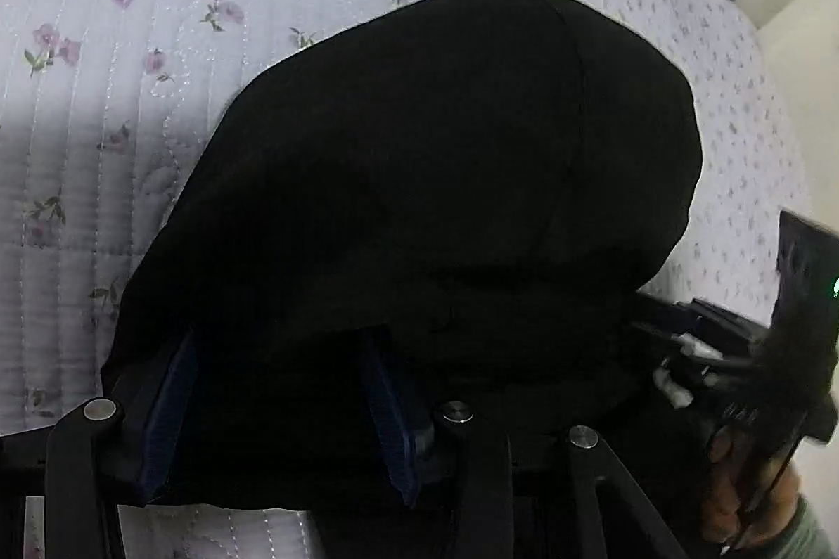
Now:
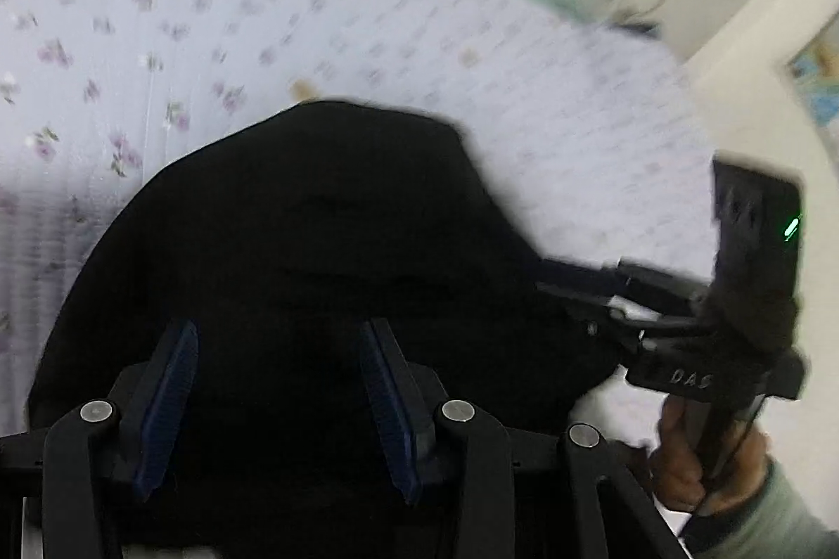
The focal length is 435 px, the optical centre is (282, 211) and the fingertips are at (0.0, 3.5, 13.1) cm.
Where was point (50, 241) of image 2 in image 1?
[122, 101]
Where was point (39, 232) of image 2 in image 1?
[108, 89]
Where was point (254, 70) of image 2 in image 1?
out of view
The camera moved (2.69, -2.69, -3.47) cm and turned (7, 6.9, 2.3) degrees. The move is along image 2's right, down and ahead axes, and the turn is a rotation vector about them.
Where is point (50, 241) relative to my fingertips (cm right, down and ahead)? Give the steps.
Same point in image 1: (122, 101)
Lens distortion: too large to triangulate
Depth by eye: about 14.0 cm
Right of the camera: about -8.3 cm
Down from the camera: about 1.1 cm
Offset = (right, down, depth) - fingertips = (-8.3, 1.1, 14.0) - (0.0, 3.5, 13.1) = (-8.3, -2.4, 0.9) cm
Between the fingers? no
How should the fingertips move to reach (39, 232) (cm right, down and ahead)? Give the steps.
Same point in image 1: (108, 89)
Lens distortion: too large to triangulate
Depth by eye: about 13.9 cm
Right of the camera: about -8.8 cm
Down from the camera: about 0.8 cm
Offset = (right, down, depth) - fingertips = (-8.8, 0.8, 13.9) - (0.0, 3.5, 13.1) = (-8.8, -2.7, 0.8) cm
Between the fingers? no
